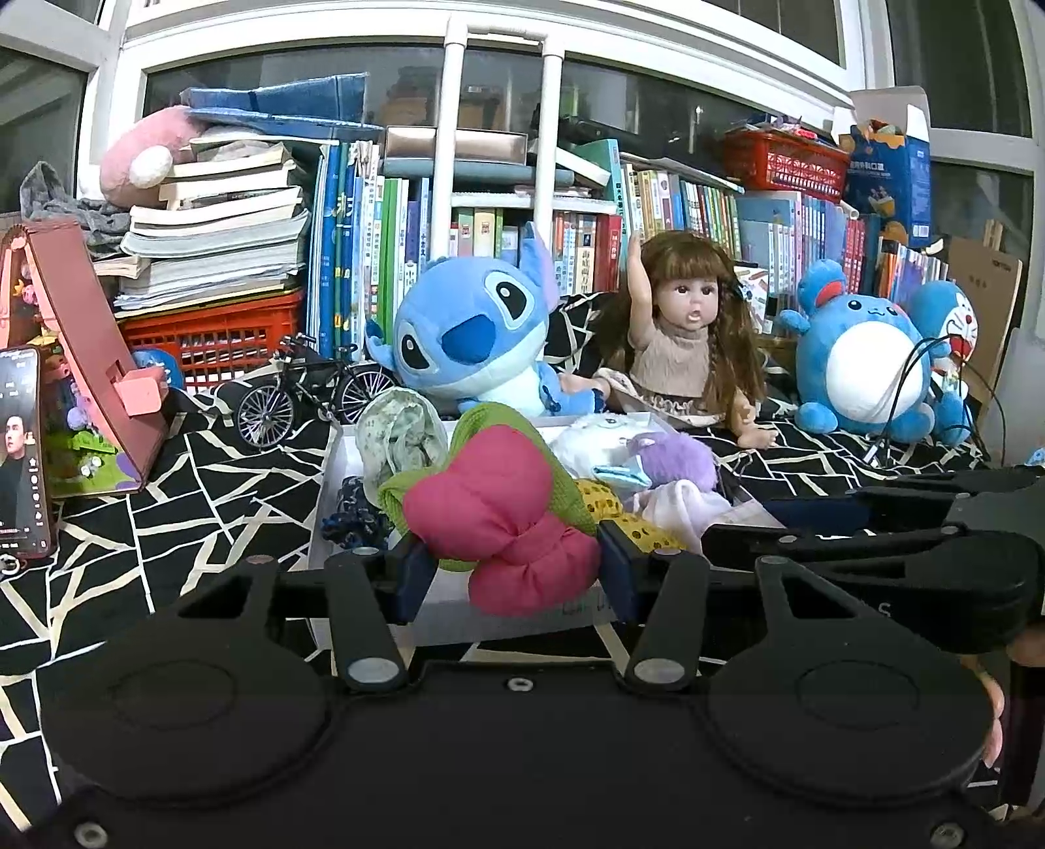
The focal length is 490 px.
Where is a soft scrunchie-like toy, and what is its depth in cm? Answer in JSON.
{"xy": [484, 508], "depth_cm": 12.1}
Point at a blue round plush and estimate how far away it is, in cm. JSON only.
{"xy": [857, 343], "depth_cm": 50.2}
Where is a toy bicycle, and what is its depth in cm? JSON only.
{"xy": [339, 387], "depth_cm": 46.6}
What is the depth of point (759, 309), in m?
0.636
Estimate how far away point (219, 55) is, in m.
0.485
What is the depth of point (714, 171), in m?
0.625
